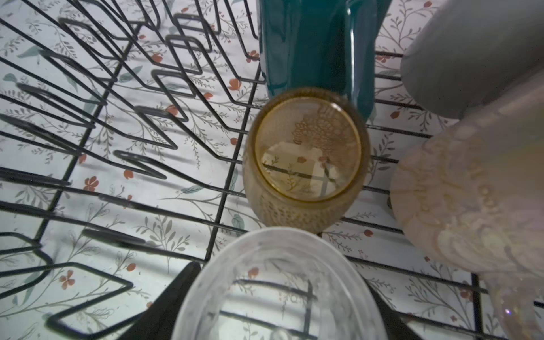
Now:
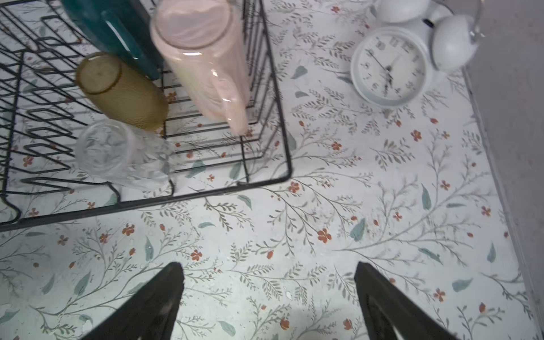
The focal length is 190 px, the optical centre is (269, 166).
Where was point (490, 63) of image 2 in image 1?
out of view
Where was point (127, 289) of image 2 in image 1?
out of view
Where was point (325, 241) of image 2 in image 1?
out of view
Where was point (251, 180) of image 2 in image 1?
out of view
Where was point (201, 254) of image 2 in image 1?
out of view
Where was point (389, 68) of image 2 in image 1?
out of view
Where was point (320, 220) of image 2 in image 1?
out of view
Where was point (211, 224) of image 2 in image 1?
out of view
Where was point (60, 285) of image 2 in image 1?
out of view
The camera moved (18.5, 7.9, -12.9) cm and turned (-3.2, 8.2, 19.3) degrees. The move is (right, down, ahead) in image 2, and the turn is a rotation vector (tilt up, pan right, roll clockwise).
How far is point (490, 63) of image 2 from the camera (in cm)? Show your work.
Same point in image 1: out of view, so can't triangulate
Depth by eye ≈ 34.1 cm
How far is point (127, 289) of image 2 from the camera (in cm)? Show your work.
Same point in image 1: out of view, so can't triangulate
Depth by eye ≈ 25.7 cm
